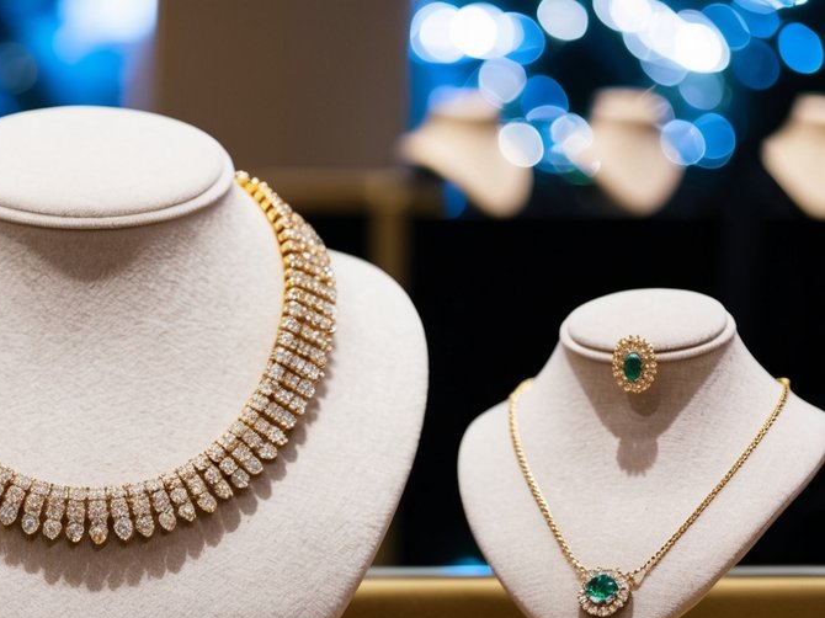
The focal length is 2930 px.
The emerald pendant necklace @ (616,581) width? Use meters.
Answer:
0.093 m
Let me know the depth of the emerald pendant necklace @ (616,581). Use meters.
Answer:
The emerald pendant necklace @ (616,581) sits about 1.014 m away.
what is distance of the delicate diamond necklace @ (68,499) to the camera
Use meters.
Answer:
0.984 m, roughly.
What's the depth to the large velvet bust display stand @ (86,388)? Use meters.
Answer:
The camera is 0.997 m from the large velvet bust display stand @ (86,388).
